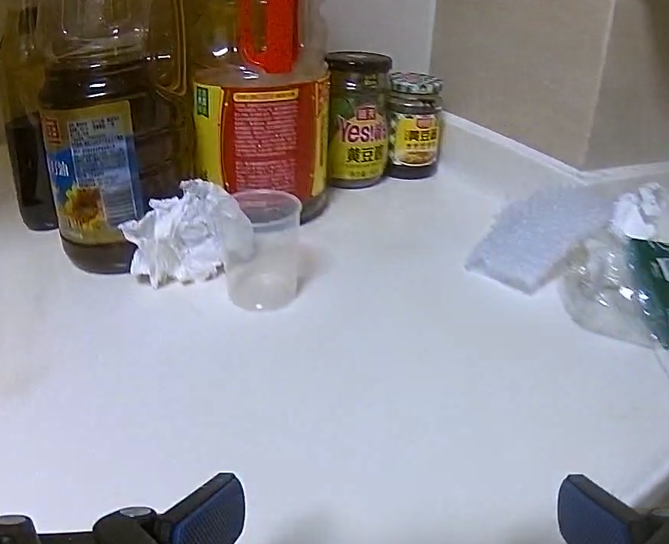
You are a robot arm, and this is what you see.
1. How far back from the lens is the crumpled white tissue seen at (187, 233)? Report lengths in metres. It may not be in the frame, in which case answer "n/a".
0.382 m
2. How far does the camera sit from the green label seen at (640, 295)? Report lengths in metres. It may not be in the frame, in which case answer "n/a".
0.363 m
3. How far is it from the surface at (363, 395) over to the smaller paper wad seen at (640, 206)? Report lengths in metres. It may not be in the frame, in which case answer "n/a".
0.310 m
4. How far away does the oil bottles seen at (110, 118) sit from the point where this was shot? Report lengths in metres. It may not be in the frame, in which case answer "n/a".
0.354 m
